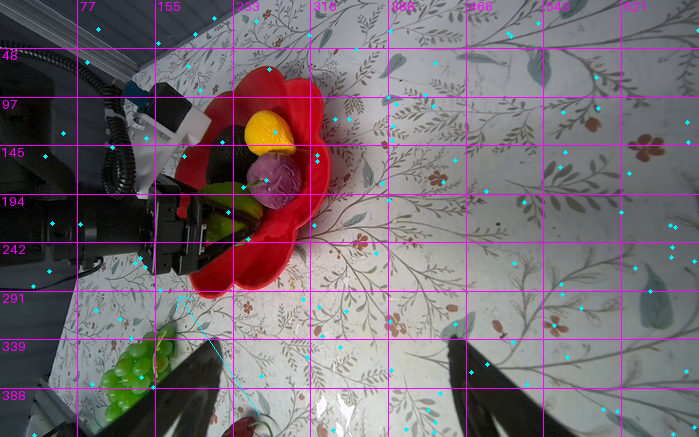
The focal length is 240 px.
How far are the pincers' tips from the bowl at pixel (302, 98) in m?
The gap is 0.247 m.
